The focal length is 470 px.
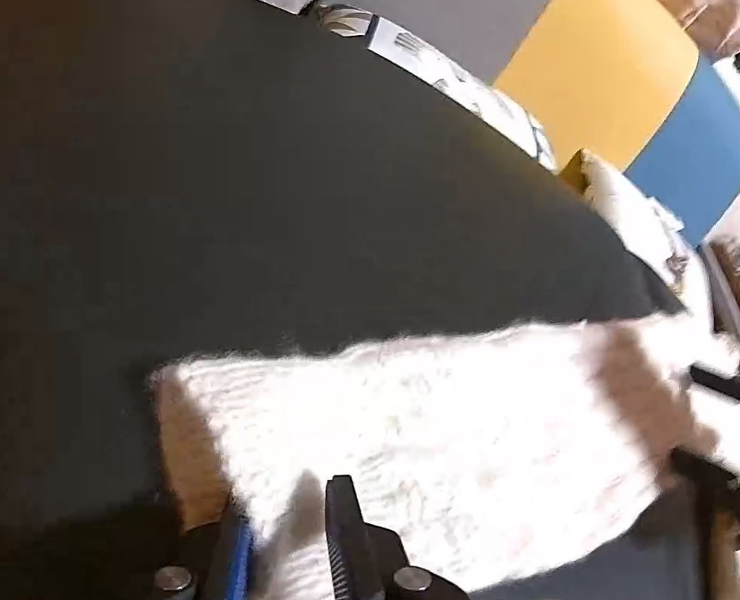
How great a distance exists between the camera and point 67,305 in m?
0.113

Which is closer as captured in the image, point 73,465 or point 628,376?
point 73,465

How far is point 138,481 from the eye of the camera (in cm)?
10.0

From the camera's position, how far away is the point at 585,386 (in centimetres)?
21.7

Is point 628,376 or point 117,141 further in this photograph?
point 628,376

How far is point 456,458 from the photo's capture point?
151mm

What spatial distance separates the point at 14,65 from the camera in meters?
0.153

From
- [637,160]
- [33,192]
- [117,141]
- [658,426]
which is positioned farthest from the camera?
[637,160]

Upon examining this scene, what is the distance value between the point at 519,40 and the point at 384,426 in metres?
0.929

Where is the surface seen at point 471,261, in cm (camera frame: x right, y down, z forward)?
(5.2, -2.0, 23.5)

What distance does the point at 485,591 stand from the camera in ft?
0.445

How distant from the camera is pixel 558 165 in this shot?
3.198ft

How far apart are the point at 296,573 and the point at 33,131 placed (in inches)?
7.08

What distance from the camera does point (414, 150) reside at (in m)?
0.273

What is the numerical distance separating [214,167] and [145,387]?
3.88 inches

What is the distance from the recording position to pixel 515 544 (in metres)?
0.144

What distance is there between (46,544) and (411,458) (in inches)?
4.24

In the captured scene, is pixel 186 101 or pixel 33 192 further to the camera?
pixel 186 101

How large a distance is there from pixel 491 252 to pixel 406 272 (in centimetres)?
7.6

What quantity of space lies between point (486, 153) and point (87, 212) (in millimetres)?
285

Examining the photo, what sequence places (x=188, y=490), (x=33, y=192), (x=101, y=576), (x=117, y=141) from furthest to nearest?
1. (x=117, y=141)
2. (x=33, y=192)
3. (x=188, y=490)
4. (x=101, y=576)

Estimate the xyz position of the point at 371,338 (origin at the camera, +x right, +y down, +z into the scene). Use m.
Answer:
(0.000, 0.014, 0.168)

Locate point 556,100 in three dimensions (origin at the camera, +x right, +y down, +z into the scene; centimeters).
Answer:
(40.7, -43.0, 88.2)
